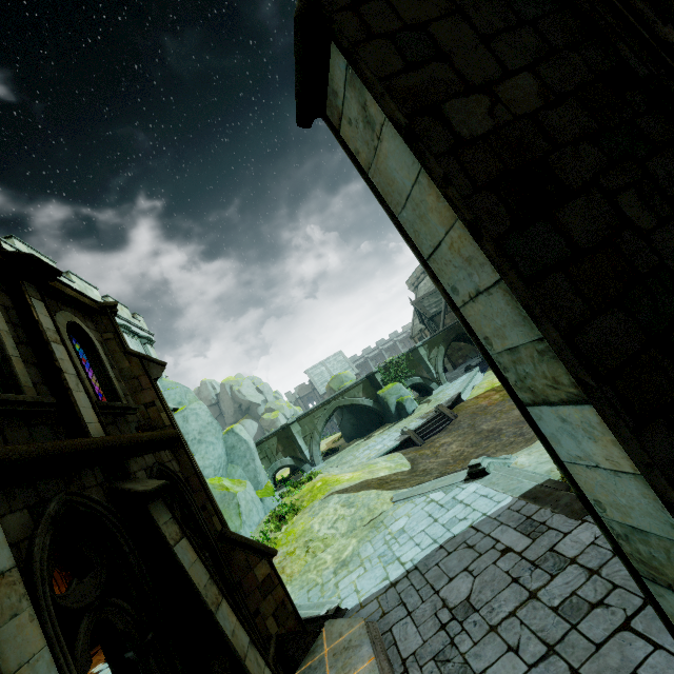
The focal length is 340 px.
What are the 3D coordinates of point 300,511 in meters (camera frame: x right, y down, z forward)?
(-1.76, 8.42, 16.28)

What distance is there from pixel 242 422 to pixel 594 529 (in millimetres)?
60259

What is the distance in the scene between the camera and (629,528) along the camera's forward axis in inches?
111

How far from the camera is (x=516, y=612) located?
5664mm

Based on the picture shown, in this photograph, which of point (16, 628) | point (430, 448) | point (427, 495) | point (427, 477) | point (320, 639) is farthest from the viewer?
point (430, 448)

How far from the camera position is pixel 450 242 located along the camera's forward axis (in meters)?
3.03

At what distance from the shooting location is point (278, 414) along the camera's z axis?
59.6 m

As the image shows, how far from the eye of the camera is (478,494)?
10.0 meters

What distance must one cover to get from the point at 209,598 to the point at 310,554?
9139 millimetres

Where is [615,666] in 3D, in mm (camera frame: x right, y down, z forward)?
(3464, 4093, 4191)

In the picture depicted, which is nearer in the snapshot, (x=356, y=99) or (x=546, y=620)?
(x=356, y=99)

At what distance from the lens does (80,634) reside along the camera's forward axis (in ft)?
11.0

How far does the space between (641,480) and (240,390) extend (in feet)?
210

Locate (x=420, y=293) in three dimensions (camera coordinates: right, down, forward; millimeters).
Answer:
(13928, -7271, 56062)

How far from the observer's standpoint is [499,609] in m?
5.91

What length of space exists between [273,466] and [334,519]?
57.5 feet

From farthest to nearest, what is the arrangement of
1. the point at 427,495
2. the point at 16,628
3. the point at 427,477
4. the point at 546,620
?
the point at 427,477 > the point at 427,495 > the point at 546,620 > the point at 16,628

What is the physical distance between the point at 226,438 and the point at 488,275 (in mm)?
20640

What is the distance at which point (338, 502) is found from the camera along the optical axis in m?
14.8

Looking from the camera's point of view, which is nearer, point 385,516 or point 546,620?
point 546,620

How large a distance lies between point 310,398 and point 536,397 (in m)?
71.3

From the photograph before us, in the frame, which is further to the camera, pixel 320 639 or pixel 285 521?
pixel 285 521

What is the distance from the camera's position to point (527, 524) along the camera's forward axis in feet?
24.8
